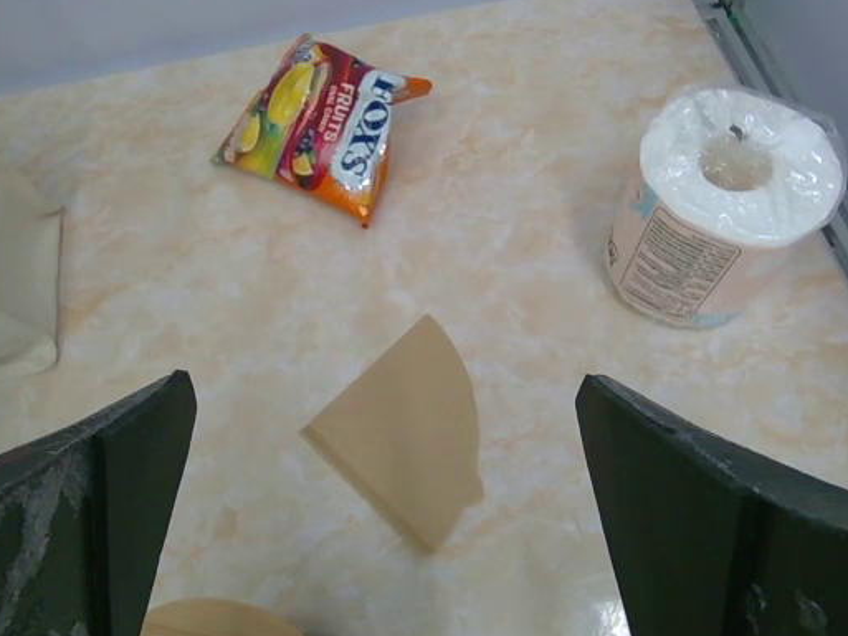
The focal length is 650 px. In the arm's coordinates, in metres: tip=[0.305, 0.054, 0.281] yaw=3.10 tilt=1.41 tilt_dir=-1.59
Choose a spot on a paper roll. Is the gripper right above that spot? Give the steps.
Paper roll: pixel (741, 175)
Where the gripper would land: (448, 566)
Error right in the image: about 0.175 m
Error up in the image: about 0.181 m
Image right, in the arm's axes = (cos(yaw), sin(yaw)) = (cos(3.10), sin(3.10)) = (-0.999, 0.042)
Image up, in the arm's axes = (-sin(yaw), cos(yaw)) = (-0.042, -0.999)
Move = error right * image right + error up * image up = 0.175 * (-0.999, 0.042) + 0.181 * (-0.042, -0.999) = (-0.182, -0.173) m
New position = tip + move = (0.305, 0.054) + (-0.182, -0.173) = (0.123, -0.119) m
Length of the move = sqrt((-0.182)^2 + (-0.173)^2) = 0.251 m
Lined up (within 0.02 m)? 0.251 >= 0.02, so no
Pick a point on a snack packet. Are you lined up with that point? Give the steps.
Snack packet: pixel (311, 131)
Where the gripper would land: (448, 566)
Error right in the image: about -0.089 m
Error up in the image: about 0.300 m
Image right, in the arm's axes = (cos(yaw), sin(yaw)) = (cos(3.10), sin(3.10)) = (-0.999, 0.042)
Image up, in the arm's axes = (-sin(yaw), cos(yaw)) = (-0.042, -0.999)
Move = error right * image right + error up * image up = -0.089 * (-0.999, 0.042) + 0.300 * (-0.042, -0.999) = (0.076, -0.303) m
New position = tip + move = (0.305, 0.054) + (0.076, -0.303) = (0.381, -0.249) m
Length of the move = sqrt(0.076^2 + (-0.303)^2) = 0.312 m
Lined up (within 0.02 m)? 0.312 >= 0.02, so no
